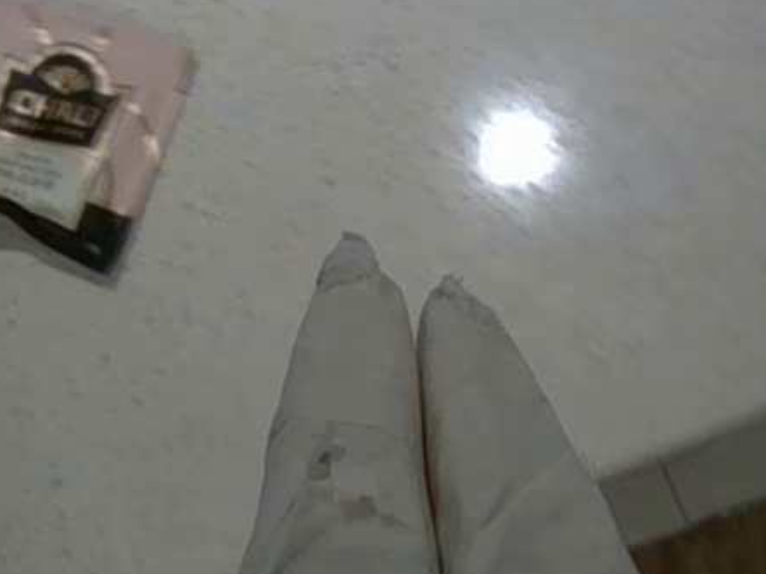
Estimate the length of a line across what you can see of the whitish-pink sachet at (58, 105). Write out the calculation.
Physical span ~ 8.5 cm
Edge pixels: (18, 223), (90, 14)
Span in pixels = sqrt((90 - 18)**2 + (223 - 14)**2) = 221 px
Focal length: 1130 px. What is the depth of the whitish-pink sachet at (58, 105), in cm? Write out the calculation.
Distance = focal length * physical span / span in pixels = 1130 * 8.5 / 221 = 43.5 cm
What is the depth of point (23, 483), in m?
0.40
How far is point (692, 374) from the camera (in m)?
0.35
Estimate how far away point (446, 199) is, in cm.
37.8
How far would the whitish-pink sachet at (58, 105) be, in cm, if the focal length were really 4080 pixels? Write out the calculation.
Distance = focal length * physical span / span in pixels = 4080 * 8.5 / 221 = 156.9 cm
